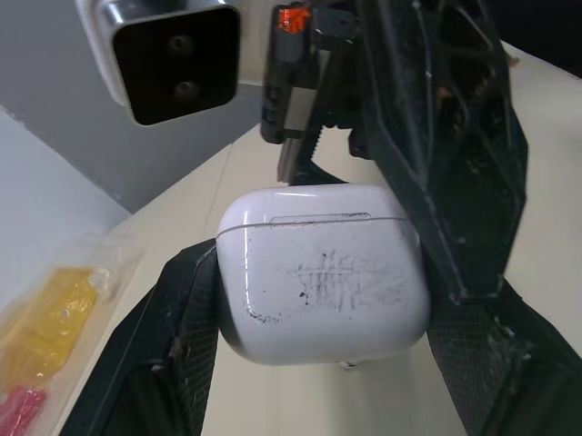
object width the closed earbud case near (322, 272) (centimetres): 5
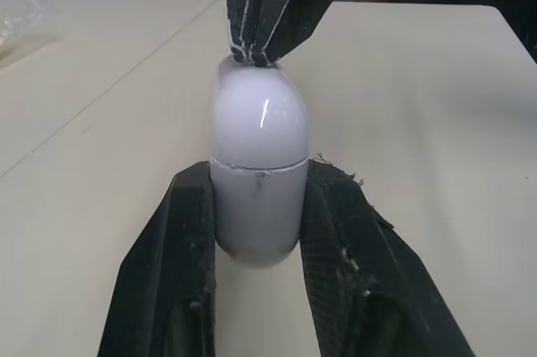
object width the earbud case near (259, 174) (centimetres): 2
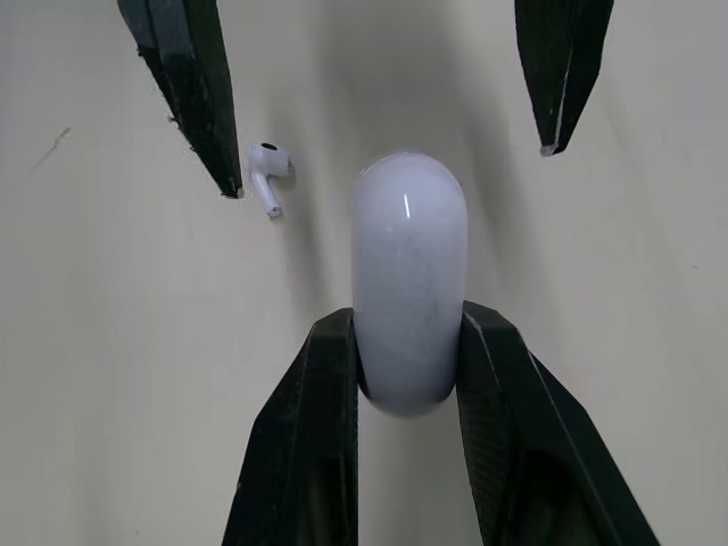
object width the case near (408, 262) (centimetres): 2
